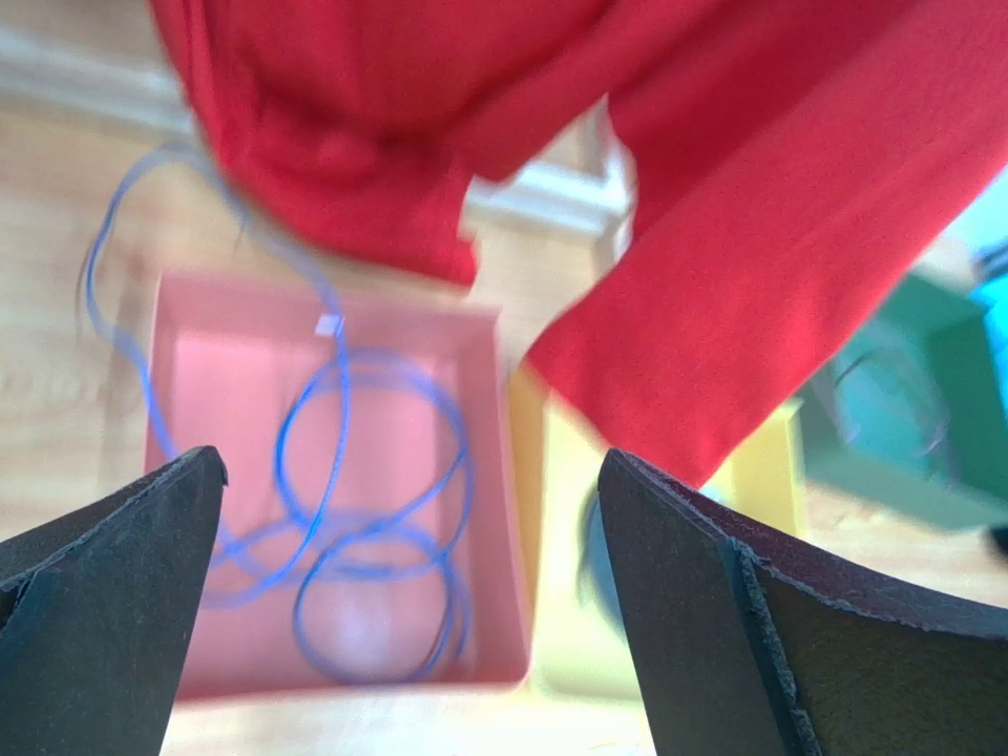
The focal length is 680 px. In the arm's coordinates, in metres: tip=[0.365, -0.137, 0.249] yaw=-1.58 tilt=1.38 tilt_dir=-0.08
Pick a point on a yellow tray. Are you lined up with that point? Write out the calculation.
Yellow tray: at (579, 647)
Where the gripper would land, going straight down: (255, 625)
Error right in the image ≈ 0.186 m
Error up in the image ≈ -0.001 m
Image right, in the arm's axes = (cos(yaw), sin(yaw)) = (cos(-1.58), sin(-1.58)) = (-0.009, -1.000)
Image up, in the arm's axes = (-sin(yaw), cos(yaw)) = (1.000, -0.009)
Move = error right * image right + error up * image up = 0.186 * (-0.009, -1.000) + (-0.001) * (1.000, -0.009) = (-0.003, -0.186) m
New position = tip + move = (0.365, -0.137) + (-0.003, -0.186) = (0.362, -0.323) m
Length of the move = sqrt((-0.003)^2 + (-0.186)^2) = 0.186 m
Lined up (within 0.02 m)? 0.186 >= 0.02, so no
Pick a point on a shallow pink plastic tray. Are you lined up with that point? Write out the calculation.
Shallow pink plastic tray: at (238, 348)
Where the gripper would land, going straight down: (255, 625)
Error right in the image ≈ -0.029 m
Error up in the image ≈ 0.152 m
Image right, in the arm's axes = (cos(yaw), sin(yaw)) = (cos(-1.58), sin(-1.58)) = (-0.009, -1.000)
Image up, in the arm's axes = (-sin(yaw), cos(yaw)) = (1.000, -0.009)
Move = error right * image right + error up * image up = -0.029 * (-0.009, -1.000) + 0.152 * (1.000, -0.009) = (0.152, 0.028) m
New position = tip + move = (0.365, -0.137) + (0.152, 0.028) = (0.517, -0.109) m
Length of the move = sqrt(0.152^2 + 0.028^2) = 0.155 m
Lined up (within 0.02 m)? 0.155 >= 0.02, so no
